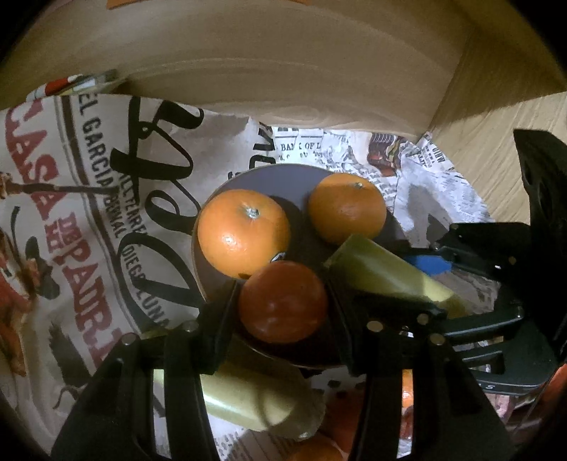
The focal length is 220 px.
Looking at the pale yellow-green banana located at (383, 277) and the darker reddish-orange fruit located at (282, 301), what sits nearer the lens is the darker reddish-orange fruit.
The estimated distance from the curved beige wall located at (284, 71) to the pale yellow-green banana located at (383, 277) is 9.0 inches.
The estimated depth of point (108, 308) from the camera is 4.5 inches.
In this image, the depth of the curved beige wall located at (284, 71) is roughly 7.9 inches.
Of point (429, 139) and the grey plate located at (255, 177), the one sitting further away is point (429, 139).
